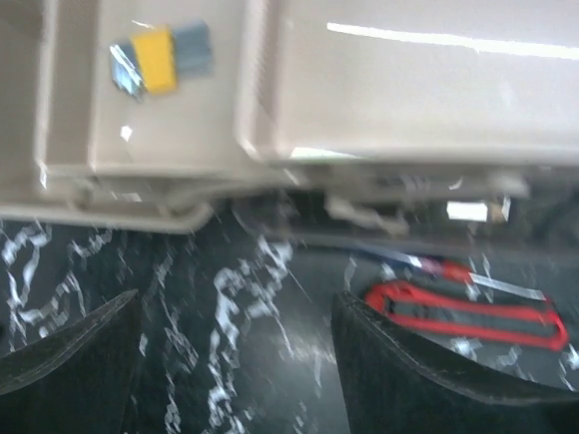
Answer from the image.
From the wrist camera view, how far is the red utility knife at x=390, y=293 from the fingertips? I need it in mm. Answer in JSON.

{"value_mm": 223}

